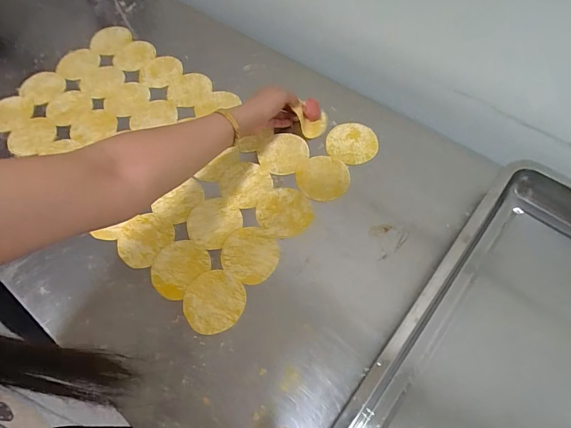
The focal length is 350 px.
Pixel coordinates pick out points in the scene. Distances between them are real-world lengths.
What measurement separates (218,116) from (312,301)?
27.6 centimetres

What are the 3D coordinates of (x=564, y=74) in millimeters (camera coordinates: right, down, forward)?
(466, -233, 592)

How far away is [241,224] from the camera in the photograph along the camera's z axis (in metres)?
0.532

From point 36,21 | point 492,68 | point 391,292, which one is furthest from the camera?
point 36,21

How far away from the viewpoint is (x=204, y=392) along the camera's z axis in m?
0.436

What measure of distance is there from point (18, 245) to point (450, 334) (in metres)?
0.826

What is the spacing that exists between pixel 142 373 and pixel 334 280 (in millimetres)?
259

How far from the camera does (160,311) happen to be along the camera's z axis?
1.590ft

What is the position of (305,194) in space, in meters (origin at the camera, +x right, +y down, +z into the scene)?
(0.032, -0.030, 0.546)

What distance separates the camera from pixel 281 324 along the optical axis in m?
0.468

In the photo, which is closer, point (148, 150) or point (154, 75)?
point (148, 150)

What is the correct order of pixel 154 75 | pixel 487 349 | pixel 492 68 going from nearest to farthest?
pixel 492 68 → pixel 154 75 → pixel 487 349

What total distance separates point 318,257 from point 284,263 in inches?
1.94

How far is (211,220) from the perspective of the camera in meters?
0.537

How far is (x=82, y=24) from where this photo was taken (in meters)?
0.922

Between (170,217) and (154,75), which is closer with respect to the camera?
(170,217)

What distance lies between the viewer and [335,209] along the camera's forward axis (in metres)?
0.535

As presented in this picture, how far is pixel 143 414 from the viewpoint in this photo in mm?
425

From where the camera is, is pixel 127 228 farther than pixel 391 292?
Yes

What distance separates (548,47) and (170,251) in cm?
67.5

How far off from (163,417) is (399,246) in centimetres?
37.5

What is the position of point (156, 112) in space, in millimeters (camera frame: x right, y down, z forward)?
(-239, -188, 654)

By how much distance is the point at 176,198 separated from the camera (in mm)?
560
